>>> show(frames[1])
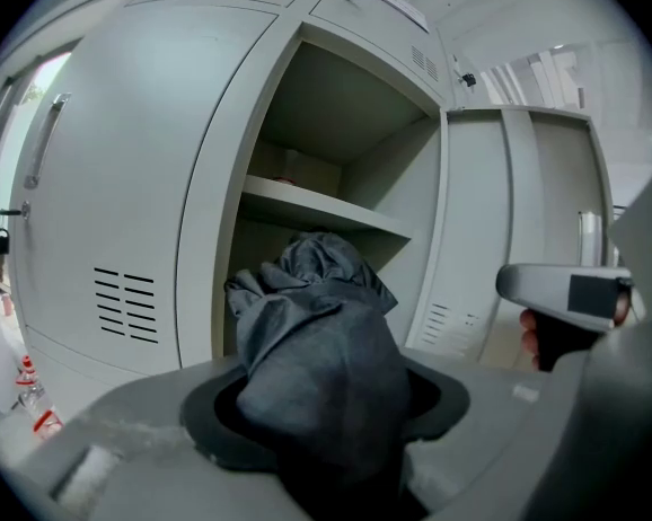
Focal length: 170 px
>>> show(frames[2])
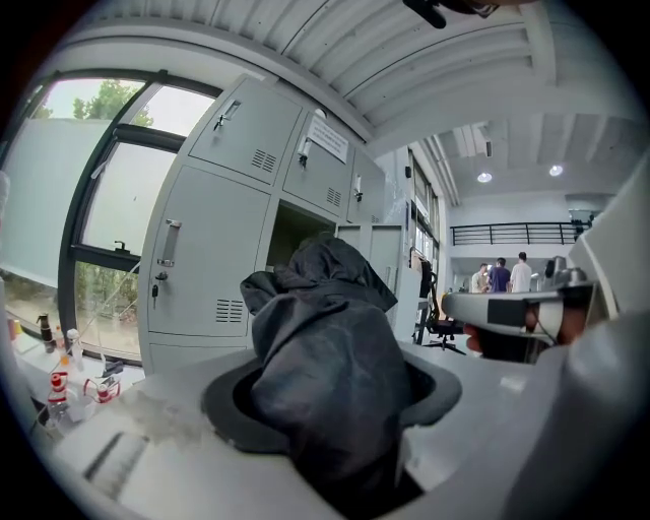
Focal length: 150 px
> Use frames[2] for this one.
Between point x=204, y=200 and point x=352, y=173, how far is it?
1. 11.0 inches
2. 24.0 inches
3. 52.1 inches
2
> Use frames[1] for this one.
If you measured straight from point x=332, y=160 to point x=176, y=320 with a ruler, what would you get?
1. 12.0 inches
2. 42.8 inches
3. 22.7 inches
3
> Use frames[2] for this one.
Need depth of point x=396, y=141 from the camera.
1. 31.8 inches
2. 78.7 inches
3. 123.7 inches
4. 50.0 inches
4
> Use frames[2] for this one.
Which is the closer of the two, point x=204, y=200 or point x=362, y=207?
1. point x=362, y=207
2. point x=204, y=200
2
